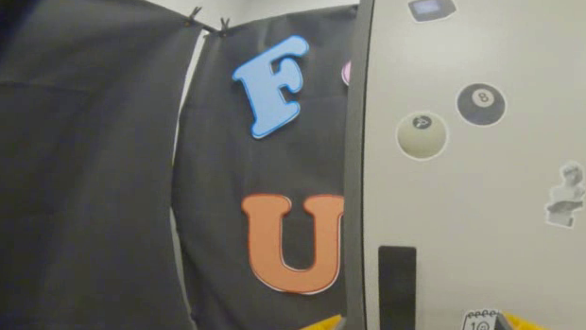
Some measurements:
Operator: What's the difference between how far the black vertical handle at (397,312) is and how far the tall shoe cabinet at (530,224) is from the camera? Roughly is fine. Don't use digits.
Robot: Four centimetres
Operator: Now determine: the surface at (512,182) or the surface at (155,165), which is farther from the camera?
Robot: The surface at (155,165)
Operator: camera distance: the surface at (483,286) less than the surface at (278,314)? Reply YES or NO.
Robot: YES
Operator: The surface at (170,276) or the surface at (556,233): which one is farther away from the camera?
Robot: The surface at (170,276)
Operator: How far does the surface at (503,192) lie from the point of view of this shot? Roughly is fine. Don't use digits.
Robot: Twenty-one centimetres
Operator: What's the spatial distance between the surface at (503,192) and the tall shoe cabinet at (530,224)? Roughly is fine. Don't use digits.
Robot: Four centimetres
